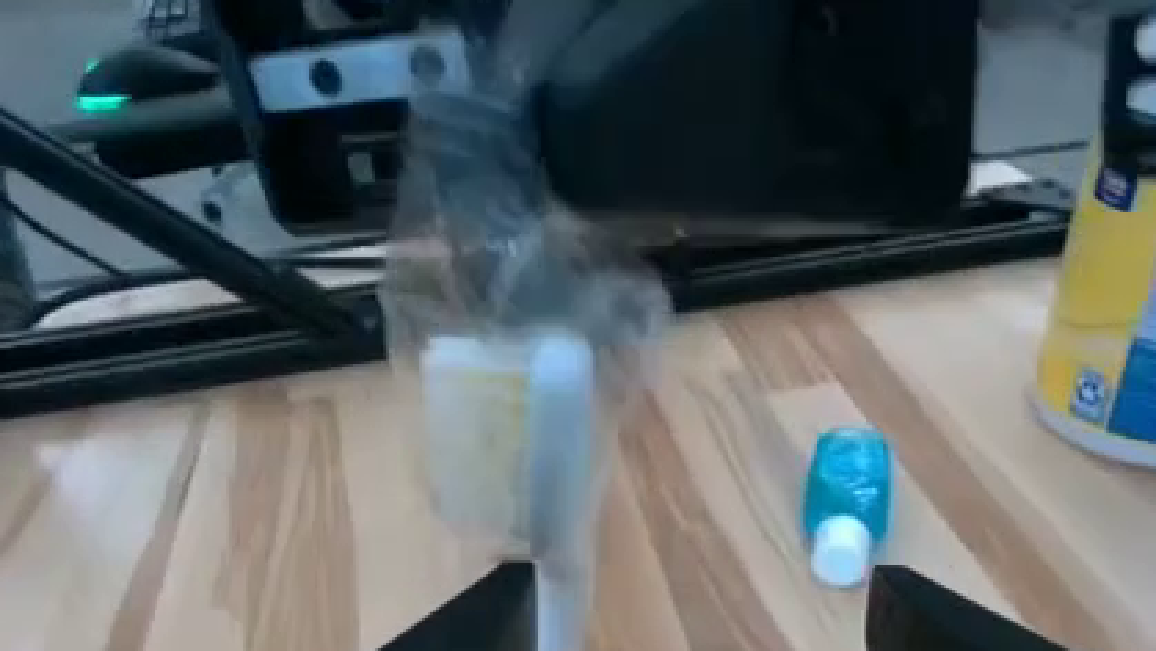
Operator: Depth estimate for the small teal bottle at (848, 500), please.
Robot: 39.5 cm
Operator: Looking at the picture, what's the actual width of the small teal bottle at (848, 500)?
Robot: 3.7 cm
